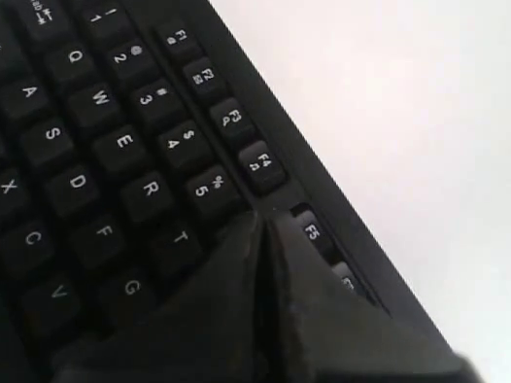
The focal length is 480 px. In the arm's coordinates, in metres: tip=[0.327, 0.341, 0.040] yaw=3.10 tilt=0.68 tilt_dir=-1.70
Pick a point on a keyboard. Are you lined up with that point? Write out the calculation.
Keyboard: at (116, 126)
Where the gripper would land, going straight down: (250, 275)
Gap right in the picture ≈ -0.047 m
Gap up in the picture ≈ 0.049 m
Picture right, in the arm's axes = (cos(yaw), sin(yaw)) = (cos(3.10), sin(3.10)) = (-0.999, 0.042)
Picture up, in the arm's axes = (-sin(yaw), cos(yaw)) = (-0.042, -0.999)
Move = gap right × picture right + gap up × picture up = -0.047 × (-0.999, 0.042) + 0.049 × (-0.042, -0.999) = (0.045, -0.051) m
Target = tip + move = (0.327, 0.341) + (0.045, -0.051) = (0.372, 0.290) m
Length of the move = √(0.045² + (-0.051)²) = 0.068 m
Lined up (within 0.02 m)? 0.068 ≥ 0.02, so no
